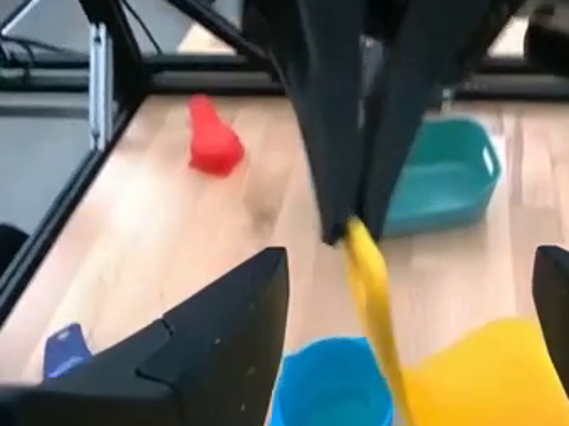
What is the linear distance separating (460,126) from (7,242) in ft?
1.845

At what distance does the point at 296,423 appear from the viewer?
40.7 centimetres

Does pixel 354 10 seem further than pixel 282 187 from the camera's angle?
No

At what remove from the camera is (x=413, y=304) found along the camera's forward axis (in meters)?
0.478

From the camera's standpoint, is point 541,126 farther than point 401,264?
Yes

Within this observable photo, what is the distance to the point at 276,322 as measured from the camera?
0.095 m

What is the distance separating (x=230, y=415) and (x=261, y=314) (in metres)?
0.016

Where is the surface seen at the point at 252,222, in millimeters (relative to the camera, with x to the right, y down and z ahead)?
(-31, 9, 578)

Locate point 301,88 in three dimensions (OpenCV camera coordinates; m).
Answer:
(0.004, -0.029, 0.125)

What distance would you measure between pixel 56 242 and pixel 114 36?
0.886ft

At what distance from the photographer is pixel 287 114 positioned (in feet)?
2.244

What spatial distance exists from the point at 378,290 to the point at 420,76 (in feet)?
0.164

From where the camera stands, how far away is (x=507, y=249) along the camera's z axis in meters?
0.493

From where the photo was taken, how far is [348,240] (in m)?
0.116

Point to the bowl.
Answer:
(490, 383)

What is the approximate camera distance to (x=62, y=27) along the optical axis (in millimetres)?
2593

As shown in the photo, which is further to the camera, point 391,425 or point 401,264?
point 401,264

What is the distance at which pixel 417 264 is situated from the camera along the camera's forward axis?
50.5 cm
